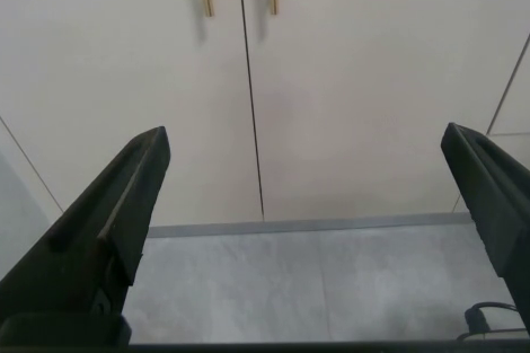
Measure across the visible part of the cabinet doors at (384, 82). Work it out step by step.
Real size ≈ 40.1 cm
Opposite edges: (254, 82), (505, 82)
Size in the image = 505 - 254 = 251 px
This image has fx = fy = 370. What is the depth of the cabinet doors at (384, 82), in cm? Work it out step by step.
Distance = focal length · real size / size in the image = 370 · 40.1 / 251 = 59.1 cm
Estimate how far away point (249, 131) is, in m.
0.64
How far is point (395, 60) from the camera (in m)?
0.56
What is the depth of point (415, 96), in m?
0.60
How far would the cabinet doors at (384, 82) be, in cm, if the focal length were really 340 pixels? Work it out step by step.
Distance = focal length · real size / size in the image = 340 · 40.1 / 251 = 54.3 cm
